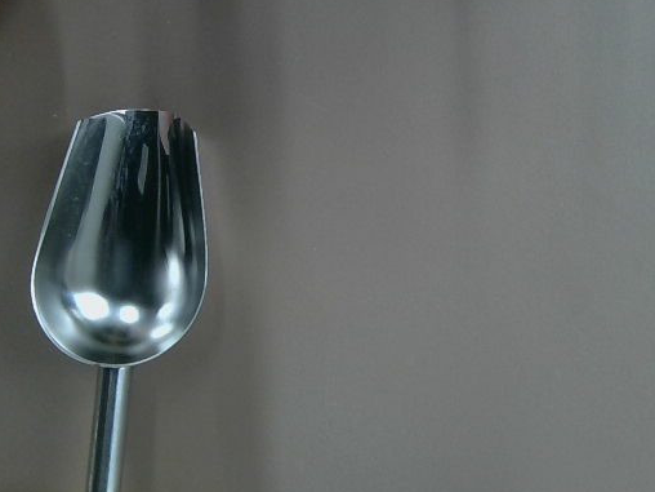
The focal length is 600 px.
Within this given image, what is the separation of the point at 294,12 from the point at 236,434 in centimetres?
26.4

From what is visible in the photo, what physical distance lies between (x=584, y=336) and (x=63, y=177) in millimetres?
326

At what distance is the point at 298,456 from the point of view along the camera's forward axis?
1.255 feet

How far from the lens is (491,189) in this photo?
1.186 ft

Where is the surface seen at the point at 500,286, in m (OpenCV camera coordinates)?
(0.107, 0.025, 0.368)

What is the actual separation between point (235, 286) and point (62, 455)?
0.517ft

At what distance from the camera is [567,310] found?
1.208 feet

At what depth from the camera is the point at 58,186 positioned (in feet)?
1.126

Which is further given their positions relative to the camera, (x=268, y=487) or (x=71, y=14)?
(x=268, y=487)

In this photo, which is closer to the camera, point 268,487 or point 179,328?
point 179,328

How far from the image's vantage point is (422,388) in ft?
1.233

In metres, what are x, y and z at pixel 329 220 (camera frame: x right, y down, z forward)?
(0.001, -0.016, 0.366)

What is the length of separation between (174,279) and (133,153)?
78mm

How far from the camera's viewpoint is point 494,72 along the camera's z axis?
0.354 m

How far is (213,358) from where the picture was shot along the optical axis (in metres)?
0.377

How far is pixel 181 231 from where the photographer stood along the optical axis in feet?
1.142

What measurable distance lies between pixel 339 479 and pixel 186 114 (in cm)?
24.8

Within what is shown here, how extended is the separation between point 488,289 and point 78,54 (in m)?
0.289

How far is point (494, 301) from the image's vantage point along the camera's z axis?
369 millimetres

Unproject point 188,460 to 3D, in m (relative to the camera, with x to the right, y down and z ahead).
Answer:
(-0.088, 0.137, 0.385)
